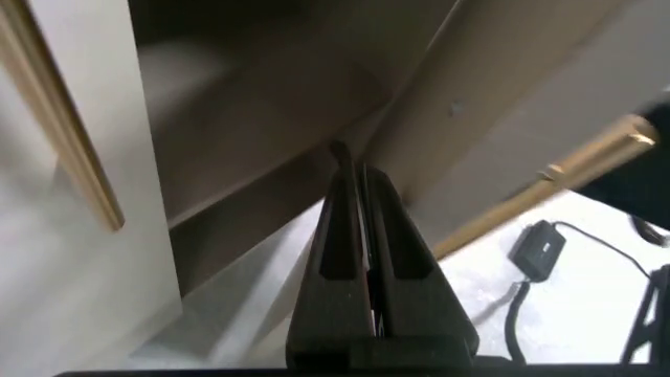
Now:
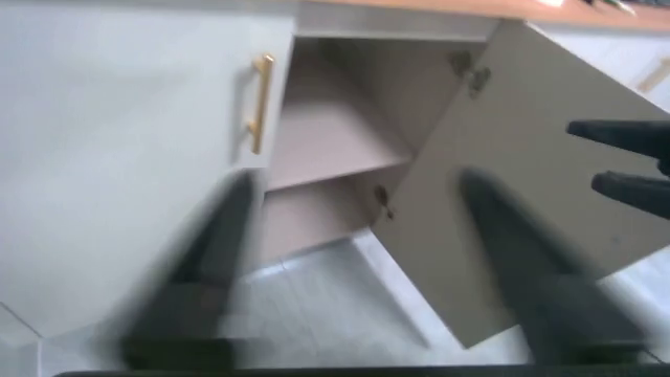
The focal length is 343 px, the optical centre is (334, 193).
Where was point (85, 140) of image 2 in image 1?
out of view
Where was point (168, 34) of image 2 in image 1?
out of view
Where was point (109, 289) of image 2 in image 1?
out of view
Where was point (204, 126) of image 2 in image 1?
out of view
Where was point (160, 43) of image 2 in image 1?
out of view
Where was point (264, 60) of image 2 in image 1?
out of view
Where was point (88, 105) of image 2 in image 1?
out of view
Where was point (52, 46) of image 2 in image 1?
out of view
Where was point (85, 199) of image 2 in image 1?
out of view
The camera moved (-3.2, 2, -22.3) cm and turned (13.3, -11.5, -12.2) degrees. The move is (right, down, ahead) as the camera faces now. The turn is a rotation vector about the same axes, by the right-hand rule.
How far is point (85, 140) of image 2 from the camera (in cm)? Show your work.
Same point in image 1: out of view, so can't triangulate
Estimated depth: about 37.3 cm
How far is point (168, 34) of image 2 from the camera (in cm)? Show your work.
Same point in image 1: out of view, so can't triangulate
Estimated depth: about 32.8 cm
